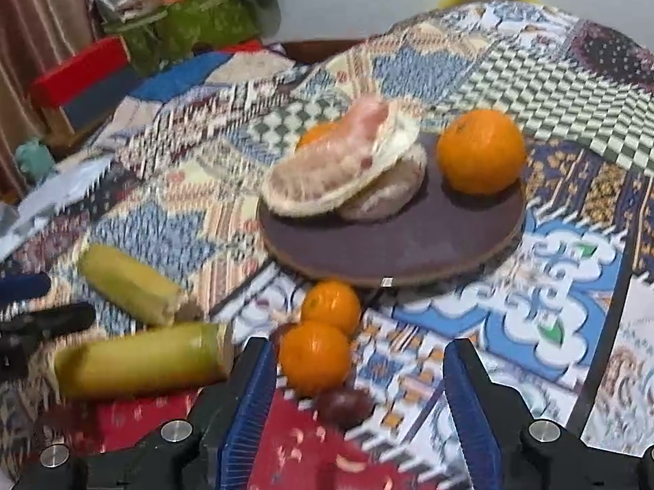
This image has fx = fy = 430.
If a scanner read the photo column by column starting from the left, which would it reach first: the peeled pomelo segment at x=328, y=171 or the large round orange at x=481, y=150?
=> The peeled pomelo segment.
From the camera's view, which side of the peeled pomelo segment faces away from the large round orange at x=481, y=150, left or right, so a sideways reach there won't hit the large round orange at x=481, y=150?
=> Left.
